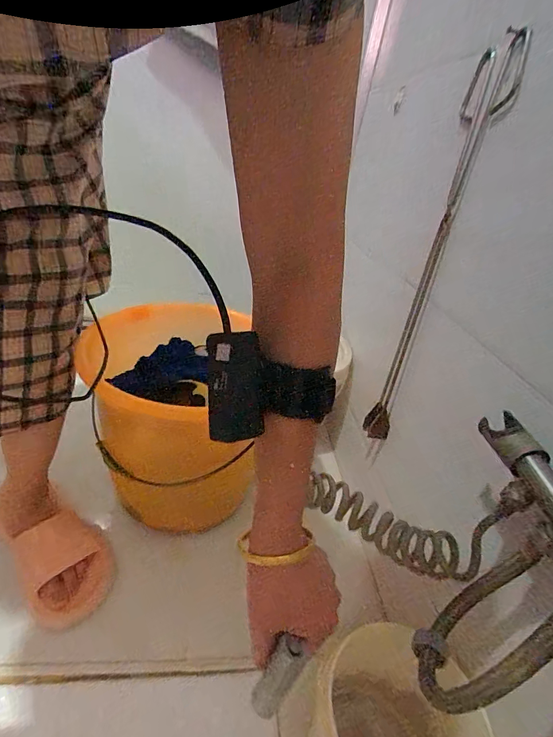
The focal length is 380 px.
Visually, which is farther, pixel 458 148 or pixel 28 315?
pixel 458 148

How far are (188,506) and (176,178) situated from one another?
664 mm

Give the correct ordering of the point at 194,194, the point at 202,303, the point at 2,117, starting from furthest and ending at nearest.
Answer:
the point at 194,194 → the point at 202,303 → the point at 2,117

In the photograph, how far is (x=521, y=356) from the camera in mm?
373

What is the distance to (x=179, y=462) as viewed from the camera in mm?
509

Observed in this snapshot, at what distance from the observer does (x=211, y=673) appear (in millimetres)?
486

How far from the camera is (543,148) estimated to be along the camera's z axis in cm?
33.5

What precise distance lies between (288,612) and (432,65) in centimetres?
70.0

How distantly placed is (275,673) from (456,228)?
1.681 ft

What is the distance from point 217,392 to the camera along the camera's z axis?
0.793 feet

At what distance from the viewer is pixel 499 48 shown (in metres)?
0.438

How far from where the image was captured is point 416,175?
0.577 meters

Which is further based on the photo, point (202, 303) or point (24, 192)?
point (202, 303)

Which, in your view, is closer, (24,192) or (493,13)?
(24,192)

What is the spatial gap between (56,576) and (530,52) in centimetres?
82.9

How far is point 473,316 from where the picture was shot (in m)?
0.460

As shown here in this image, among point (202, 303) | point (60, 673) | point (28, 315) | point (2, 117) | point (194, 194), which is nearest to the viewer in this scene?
point (2, 117)

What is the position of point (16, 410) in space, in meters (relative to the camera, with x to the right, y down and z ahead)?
(-0.315, 0.051, 0.457)

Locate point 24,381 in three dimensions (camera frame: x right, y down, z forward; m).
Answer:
(-0.295, 0.016, 0.441)

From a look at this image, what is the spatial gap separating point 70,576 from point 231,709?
0.267 metres

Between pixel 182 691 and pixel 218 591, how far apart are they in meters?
0.120

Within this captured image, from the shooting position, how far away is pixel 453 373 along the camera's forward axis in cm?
49.9

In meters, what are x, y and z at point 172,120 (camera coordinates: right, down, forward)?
(-0.212, -0.509, 0.772)
